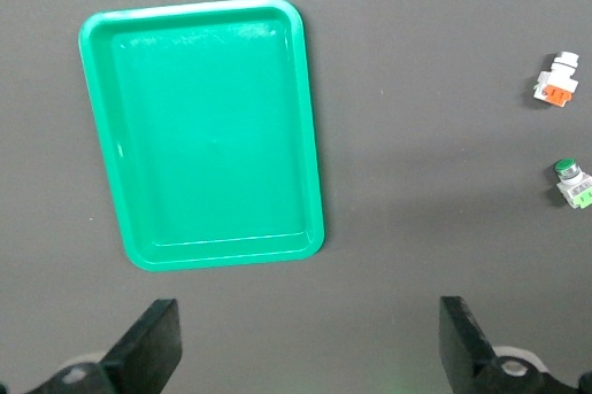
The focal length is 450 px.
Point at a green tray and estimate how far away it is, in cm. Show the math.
Position in the image: (199, 90)
Endpoints: (188, 5), (214, 265)
Apparent span = sqrt((214 - 188)**2 + (265 - 5)**2) = 261 px
Real span ~ 33.2 cm
Distance from the camera = focal length * real span / apparent span = 450 * 33.2 / 261 = 57.2 cm
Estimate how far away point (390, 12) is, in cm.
54.6
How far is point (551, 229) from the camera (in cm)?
62.0
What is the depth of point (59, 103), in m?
0.567
